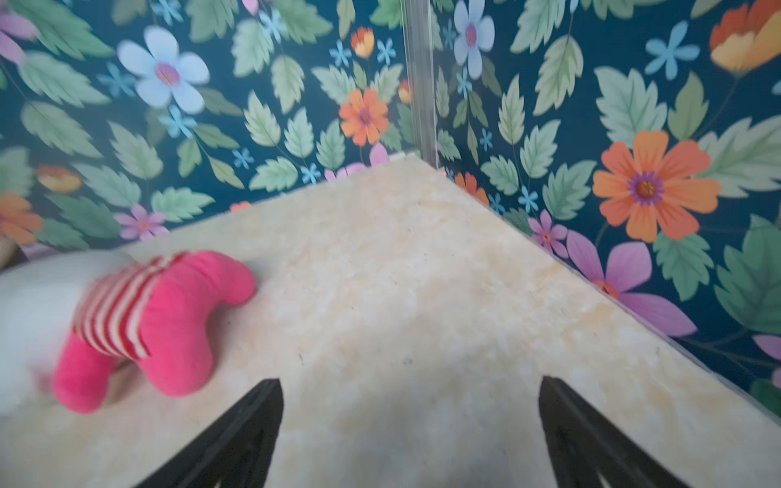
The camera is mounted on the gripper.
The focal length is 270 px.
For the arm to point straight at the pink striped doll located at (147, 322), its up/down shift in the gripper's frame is 3.7 cm down.
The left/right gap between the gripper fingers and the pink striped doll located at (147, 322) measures 16.5 cm left.
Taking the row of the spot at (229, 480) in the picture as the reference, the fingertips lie above it.
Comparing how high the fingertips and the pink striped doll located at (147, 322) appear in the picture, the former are lower.
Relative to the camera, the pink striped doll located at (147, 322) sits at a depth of 17.8 cm.
